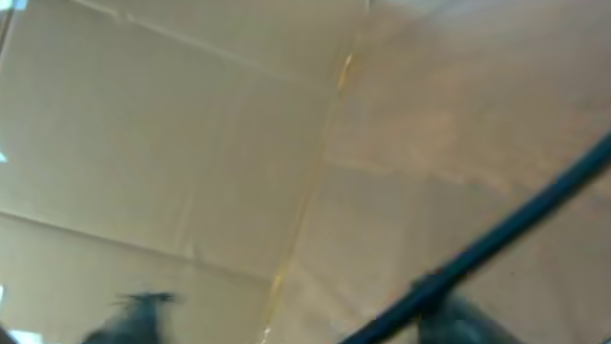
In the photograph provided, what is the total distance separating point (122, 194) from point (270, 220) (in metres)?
0.279

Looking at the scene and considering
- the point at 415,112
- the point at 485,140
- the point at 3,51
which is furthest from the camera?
the point at 3,51

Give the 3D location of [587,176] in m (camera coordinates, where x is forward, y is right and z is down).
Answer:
(0.354, 0.212, 0.003)

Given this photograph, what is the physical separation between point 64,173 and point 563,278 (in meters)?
0.754

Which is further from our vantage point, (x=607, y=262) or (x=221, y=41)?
(x=221, y=41)

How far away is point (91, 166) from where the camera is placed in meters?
0.789

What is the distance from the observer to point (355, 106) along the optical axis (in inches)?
31.53

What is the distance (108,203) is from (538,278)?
2.269 ft

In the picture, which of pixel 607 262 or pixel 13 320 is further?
pixel 13 320

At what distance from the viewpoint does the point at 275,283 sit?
2.975 feet

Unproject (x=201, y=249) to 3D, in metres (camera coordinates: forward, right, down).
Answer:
(0.860, -0.197, 0.146)

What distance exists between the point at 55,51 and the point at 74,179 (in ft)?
0.724

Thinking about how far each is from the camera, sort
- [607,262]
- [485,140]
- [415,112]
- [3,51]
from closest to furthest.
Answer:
[607,262], [485,140], [415,112], [3,51]

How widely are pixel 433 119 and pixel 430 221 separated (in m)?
0.131

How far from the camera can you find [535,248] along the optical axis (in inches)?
14.88

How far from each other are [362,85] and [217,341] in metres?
0.559

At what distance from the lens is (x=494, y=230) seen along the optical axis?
1.386 feet

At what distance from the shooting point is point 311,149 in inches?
35.36

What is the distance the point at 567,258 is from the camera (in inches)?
13.75

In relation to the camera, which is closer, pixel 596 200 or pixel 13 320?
pixel 596 200

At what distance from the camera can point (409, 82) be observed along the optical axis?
25.71 inches

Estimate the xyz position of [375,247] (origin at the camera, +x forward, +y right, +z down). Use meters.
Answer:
(0.606, 0.091, 0.097)

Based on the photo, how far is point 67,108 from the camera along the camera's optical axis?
76.9 centimetres
